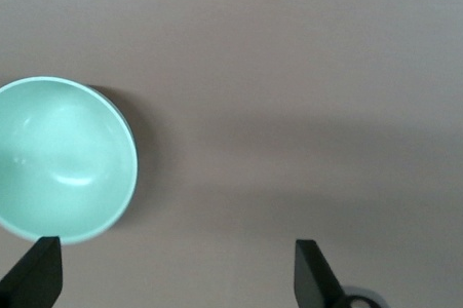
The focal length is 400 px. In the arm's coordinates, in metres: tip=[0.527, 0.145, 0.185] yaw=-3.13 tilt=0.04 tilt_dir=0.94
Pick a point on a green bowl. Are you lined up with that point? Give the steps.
Green bowl: at (51, 155)
Spot straight below the gripper: (199, 137)
Offset right in the image ~ -0.134 m
Offset up in the image ~ -0.014 m
Image right, in the arm's axes = (cos(yaw), sin(yaw)) = (cos(-3.13), sin(-3.13)) = (-1.000, -0.012)
Image up, in the arm's axes = (-sin(yaw), cos(yaw)) = (0.012, -1.000)
Move = offset right * image right + offset up * image up = -0.134 * (-1.000, -0.012) + (-0.014) * (0.012, -1.000) = (0.134, 0.016) m
Goal = tip + move = (0.527, 0.145) + (0.134, 0.016) = (0.661, 0.161) m
Length of the move = sqrt(0.134**2 + 0.016**2) = 0.135 m
Lined up (within 0.02 m)? 0.135 >= 0.02, so no
